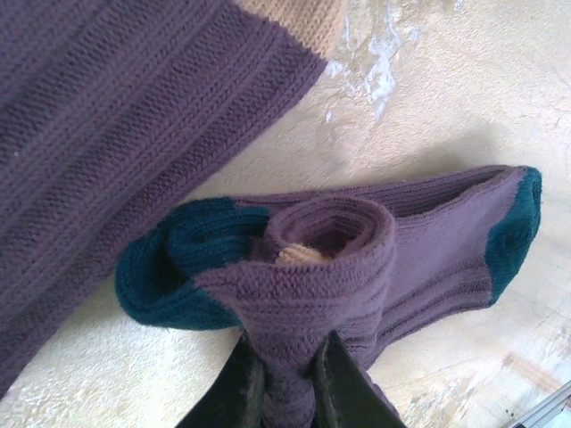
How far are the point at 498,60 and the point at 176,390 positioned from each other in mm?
172

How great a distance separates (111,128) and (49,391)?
71 millimetres

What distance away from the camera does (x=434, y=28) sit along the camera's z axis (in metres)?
0.114

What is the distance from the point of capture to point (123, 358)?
9.6 cm

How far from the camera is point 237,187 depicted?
0.316ft

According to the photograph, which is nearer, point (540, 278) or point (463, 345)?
point (463, 345)

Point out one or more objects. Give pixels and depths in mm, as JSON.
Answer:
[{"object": "sandy beige tabletop", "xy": [428, 89], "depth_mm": 124}]

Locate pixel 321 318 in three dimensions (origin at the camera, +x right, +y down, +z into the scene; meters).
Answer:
(0.008, 0.021, 0.069)

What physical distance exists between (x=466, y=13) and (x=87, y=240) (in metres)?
0.138

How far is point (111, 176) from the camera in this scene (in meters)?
0.070

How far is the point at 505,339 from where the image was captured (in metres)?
0.276

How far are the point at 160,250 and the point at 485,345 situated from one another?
10.46 inches

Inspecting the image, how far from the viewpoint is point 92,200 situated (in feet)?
0.231

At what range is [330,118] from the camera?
0.105 m

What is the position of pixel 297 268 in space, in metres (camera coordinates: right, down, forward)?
(0.003, 0.011, 0.066)

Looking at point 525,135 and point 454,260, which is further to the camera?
point 525,135

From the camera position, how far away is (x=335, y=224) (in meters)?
0.095

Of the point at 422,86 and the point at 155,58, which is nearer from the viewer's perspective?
the point at 155,58
